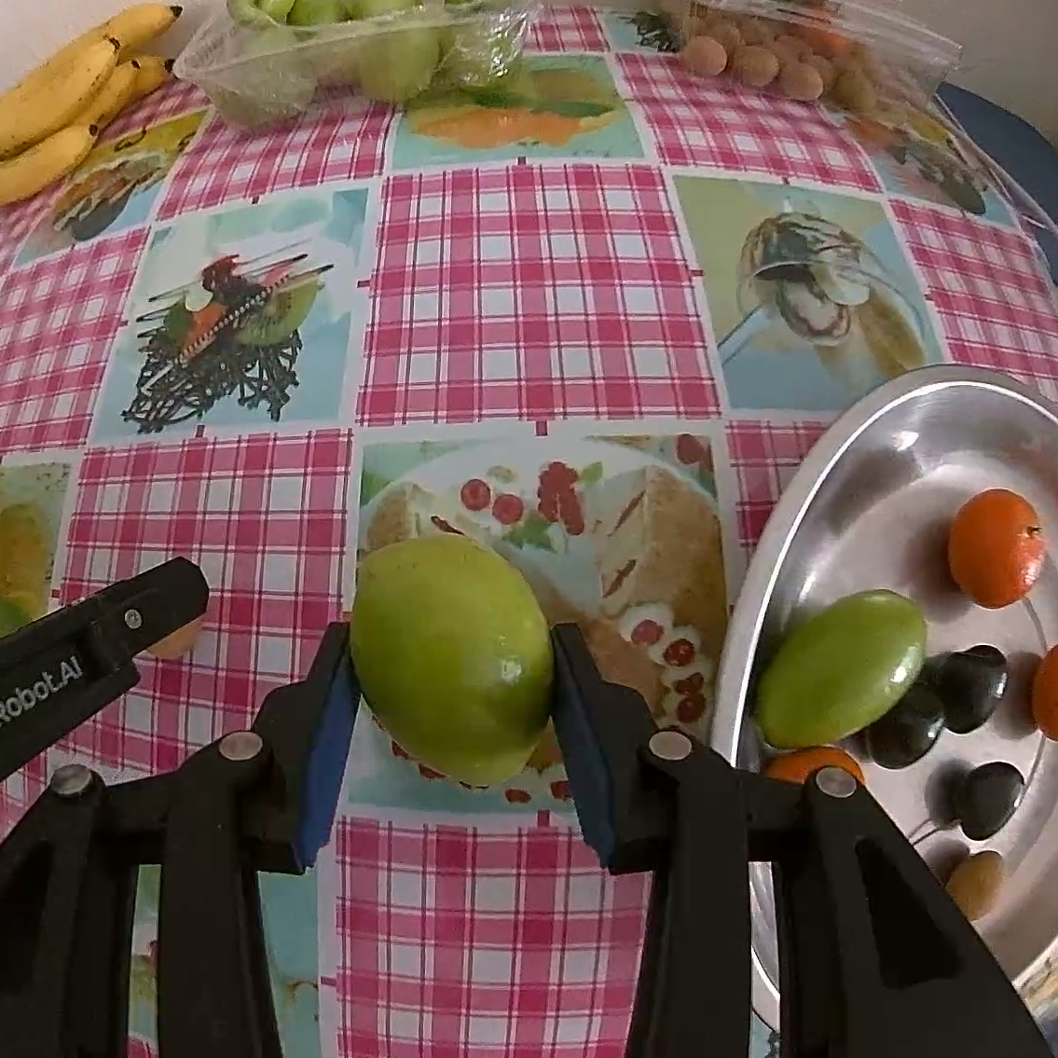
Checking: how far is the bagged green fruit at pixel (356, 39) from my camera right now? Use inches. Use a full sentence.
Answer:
The range from the camera to the bagged green fruit at pixel (356, 39) is 7.8 in.
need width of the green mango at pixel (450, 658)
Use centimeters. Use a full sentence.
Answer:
The estimated width of the green mango at pixel (450, 658) is 3.7 cm.
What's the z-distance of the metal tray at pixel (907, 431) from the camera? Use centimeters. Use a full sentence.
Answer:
The metal tray at pixel (907, 431) appears at a camera distance of 14.0 cm.
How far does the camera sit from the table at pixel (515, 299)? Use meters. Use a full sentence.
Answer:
The range from the camera to the table at pixel (515, 299) is 0.197 m.
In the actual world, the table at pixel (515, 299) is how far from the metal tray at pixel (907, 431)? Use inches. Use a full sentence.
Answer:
As the crow flies, the table at pixel (515, 299) to the metal tray at pixel (907, 431) is 5.7 in.
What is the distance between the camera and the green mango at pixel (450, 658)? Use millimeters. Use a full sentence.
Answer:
In camera coordinates, the green mango at pixel (450, 658) has a depth of 94 mm.
